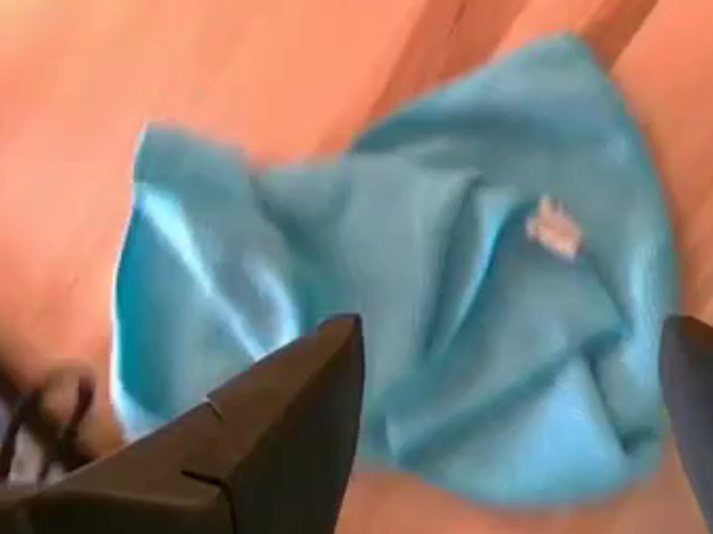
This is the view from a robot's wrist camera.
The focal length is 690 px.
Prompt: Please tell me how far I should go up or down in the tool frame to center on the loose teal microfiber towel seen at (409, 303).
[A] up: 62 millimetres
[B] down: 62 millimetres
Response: [B] down: 62 millimetres

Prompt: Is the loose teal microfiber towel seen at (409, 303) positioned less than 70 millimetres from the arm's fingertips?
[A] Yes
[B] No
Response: [B] No

